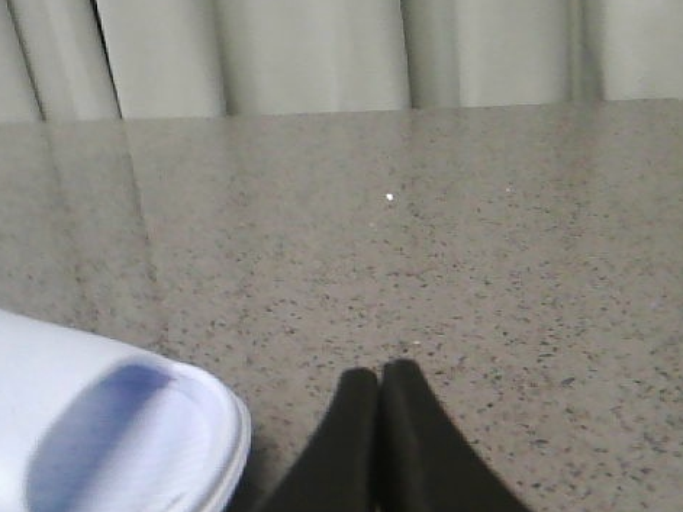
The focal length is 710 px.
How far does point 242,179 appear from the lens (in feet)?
1.612

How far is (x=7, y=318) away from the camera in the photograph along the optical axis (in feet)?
0.827

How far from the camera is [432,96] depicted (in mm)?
621

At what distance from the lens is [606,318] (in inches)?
11.60

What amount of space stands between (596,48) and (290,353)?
433 mm

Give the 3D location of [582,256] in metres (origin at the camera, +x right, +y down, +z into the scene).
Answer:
(0.119, 0.000, 0.347)

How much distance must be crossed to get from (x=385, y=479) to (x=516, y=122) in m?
0.504

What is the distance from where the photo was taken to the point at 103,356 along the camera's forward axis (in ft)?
0.768

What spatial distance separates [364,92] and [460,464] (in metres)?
0.563

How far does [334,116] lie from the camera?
0.619m

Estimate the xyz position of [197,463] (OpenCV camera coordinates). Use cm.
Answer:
(-4.1, 5.9, 21.1)

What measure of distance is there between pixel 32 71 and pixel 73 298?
0.383 meters

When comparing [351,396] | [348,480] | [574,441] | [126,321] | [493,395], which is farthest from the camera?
[126,321]

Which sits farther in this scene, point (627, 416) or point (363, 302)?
point (363, 302)

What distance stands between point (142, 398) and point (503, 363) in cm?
13.2

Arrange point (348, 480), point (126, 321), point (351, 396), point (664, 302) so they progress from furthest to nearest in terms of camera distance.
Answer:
point (126, 321) → point (664, 302) → point (351, 396) → point (348, 480)

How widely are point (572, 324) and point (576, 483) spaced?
9.0cm

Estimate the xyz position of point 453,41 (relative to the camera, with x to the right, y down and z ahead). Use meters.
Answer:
(0.096, -0.184, 0.598)

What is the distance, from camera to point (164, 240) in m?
0.409

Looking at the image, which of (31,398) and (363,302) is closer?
(31,398)

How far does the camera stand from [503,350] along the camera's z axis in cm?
28.2

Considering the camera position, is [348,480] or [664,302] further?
[664,302]

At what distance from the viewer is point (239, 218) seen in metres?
0.428
